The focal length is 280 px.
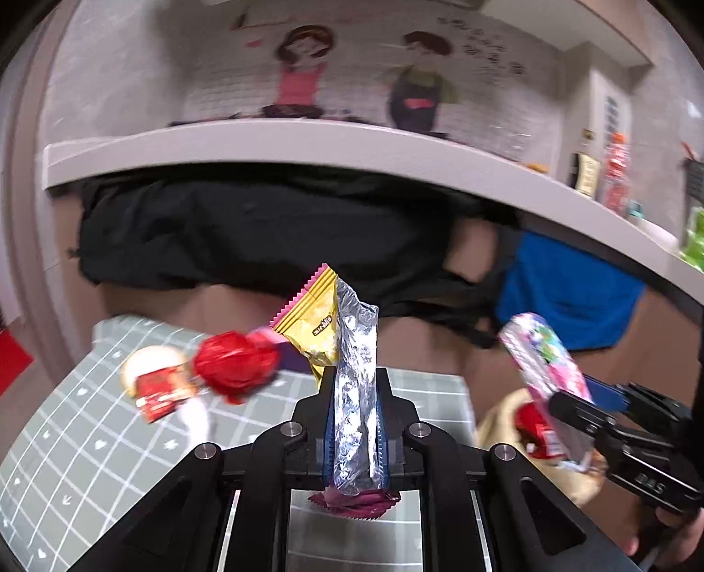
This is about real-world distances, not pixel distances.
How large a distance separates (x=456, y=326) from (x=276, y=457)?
35.9 cm

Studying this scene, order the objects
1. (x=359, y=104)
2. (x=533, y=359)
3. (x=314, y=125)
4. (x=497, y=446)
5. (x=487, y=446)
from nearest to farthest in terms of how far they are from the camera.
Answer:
1. (x=497, y=446)
2. (x=533, y=359)
3. (x=314, y=125)
4. (x=487, y=446)
5. (x=359, y=104)

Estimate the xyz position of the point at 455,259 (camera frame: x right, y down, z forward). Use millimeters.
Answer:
(137, -36, 353)

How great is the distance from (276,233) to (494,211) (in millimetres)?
278

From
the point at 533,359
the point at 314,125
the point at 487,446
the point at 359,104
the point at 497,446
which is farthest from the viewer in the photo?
the point at 359,104

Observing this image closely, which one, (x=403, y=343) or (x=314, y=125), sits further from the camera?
(x=403, y=343)

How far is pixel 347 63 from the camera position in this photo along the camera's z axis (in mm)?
704

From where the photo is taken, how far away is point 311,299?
0.469ft

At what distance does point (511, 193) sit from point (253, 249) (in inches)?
12.87

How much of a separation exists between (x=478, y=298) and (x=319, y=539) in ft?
1.06

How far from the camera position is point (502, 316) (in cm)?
36.5

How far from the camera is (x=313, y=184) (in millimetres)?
316

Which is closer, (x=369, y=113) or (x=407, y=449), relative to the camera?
(x=407, y=449)

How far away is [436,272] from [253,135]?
0.948 feet

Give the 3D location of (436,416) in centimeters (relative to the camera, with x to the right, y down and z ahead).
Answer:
(11.5, 17.6, 34.0)

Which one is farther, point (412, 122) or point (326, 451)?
point (412, 122)

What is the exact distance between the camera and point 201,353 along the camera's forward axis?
0.28 m

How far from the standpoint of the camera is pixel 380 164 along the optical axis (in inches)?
11.54

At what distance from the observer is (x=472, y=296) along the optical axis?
325 mm

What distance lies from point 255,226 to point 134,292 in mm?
322

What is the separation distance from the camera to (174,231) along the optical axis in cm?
34.7

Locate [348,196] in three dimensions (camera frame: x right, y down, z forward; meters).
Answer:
(-0.004, -0.106, 0.320)

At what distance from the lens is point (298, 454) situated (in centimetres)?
6.6
